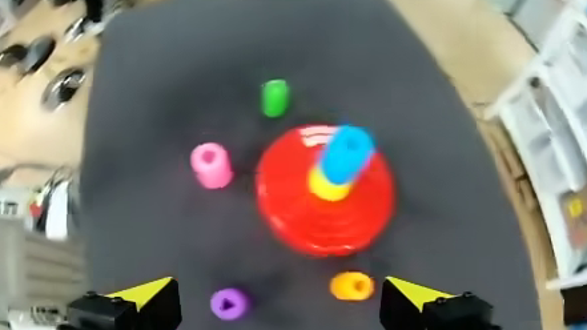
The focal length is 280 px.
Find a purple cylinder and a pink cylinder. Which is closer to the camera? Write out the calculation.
Purple cylinder: pixel (230, 305), depth ≈ 26.0 cm
Pink cylinder: pixel (209, 159), depth ≈ 31.6 cm
Comparison: 26.0 < 31.6
Closer: purple cylinder
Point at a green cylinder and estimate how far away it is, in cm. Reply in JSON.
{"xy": [274, 89], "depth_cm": 35.4}
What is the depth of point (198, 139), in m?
0.376
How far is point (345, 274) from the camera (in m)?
0.294
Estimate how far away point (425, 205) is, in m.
0.366
